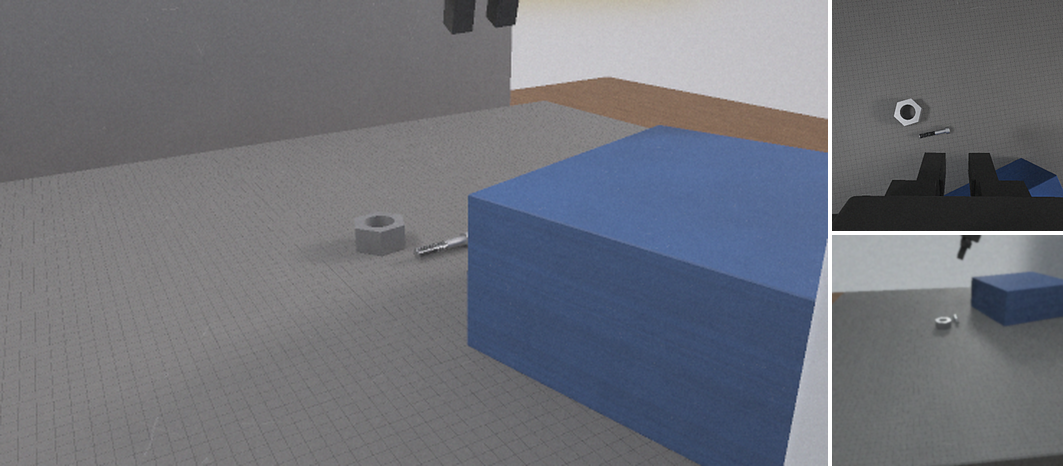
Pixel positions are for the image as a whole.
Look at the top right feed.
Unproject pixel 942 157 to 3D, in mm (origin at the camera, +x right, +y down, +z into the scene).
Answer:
(-3, 28, 117)

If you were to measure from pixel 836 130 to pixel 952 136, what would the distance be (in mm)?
190

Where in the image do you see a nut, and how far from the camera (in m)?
(901, 108), 0.277 m

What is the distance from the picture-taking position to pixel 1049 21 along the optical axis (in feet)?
0.997

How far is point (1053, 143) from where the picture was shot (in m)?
0.299

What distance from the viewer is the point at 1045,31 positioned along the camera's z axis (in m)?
0.303

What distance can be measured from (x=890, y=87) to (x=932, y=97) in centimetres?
7.1

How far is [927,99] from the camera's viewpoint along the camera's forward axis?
295 millimetres

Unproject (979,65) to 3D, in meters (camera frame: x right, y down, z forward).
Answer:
(0.056, -0.088, 0.298)

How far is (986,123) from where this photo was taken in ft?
0.972

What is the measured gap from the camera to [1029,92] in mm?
300

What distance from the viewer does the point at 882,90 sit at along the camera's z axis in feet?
0.961

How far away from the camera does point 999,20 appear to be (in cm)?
30.1

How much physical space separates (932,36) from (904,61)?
0.063m

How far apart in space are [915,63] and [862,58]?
87 mm

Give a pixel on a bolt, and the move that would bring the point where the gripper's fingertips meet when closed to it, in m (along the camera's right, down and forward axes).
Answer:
(935, 132), offset (-0.026, -0.006, 0.158)
